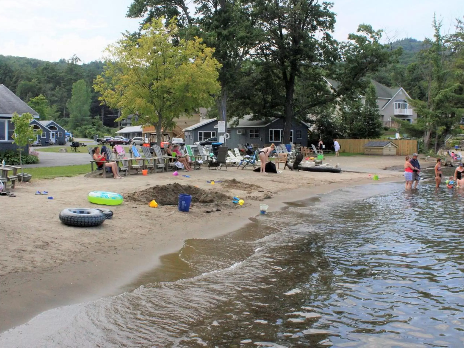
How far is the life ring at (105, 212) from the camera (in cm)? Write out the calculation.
Opposite edges: (94, 208), (113, 215)
Real span ~ 41.7 cm
Span in pixels = sqrt((113 - 94)**2 + (215 - 208)**2) = 20 px
Focal length ~ 430 px
Distance from the camera = focal length * real span / span in pixels = 430 * 41.7 / 20 = 896.5 cm
